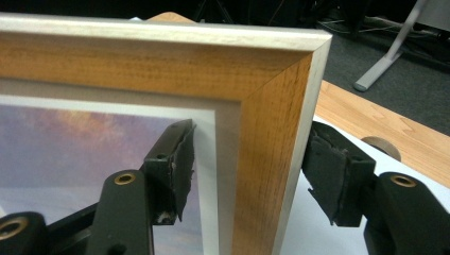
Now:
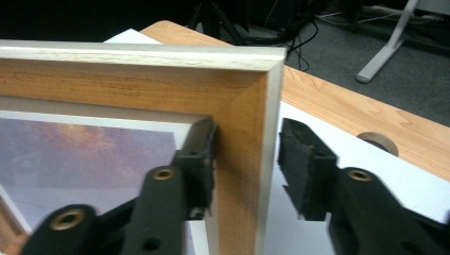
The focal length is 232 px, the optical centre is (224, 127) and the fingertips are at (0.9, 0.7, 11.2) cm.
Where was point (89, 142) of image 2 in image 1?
[94, 131]
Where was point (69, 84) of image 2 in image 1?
[78, 64]
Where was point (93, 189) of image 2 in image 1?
[95, 184]
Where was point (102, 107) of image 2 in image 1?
[113, 91]
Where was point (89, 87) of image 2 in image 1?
[102, 68]
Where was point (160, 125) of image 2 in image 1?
[180, 112]
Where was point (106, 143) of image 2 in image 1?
[114, 133]
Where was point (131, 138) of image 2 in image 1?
[143, 127]
